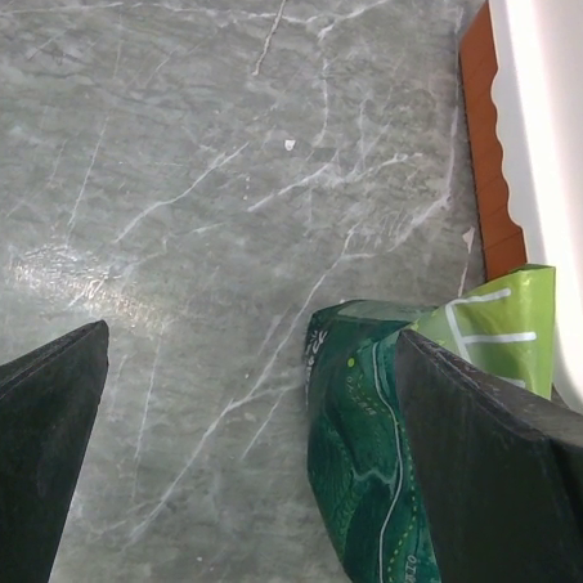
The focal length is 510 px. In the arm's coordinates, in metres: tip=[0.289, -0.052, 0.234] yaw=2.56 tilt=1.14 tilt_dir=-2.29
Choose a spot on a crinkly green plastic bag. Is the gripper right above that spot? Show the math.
Crinkly green plastic bag: at (498, 326)
Spot straight below the gripper: (174, 371)
Gap right in the image ≈ 0.112 m
Gap up in the image ≈ 0.012 m
Image right, in the arm's axes = (cos(yaw), sin(yaw)) = (cos(2.56), sin(2.56)) = (-0.836, 0.549)
Image up, in the arm's axes = (-sin(yaw), cos(yaw)) = (-0.549, -0.836)
Move = gap right · image right + gap up · image up = 0.112 · (-0.836, 0.549) + 0.012 · (-0.549, -0.836) = (-0.100, 0.051) m
New position = tip + move = (0.289, -0.052) + (-0.100, 0.051) = (0.189, -0.001) m
Length of the move = √((-0.100)² + 0.051²) = 0.112 m
Lined up (within 0.02 m)? 0.112 ≥ 0.02, so no
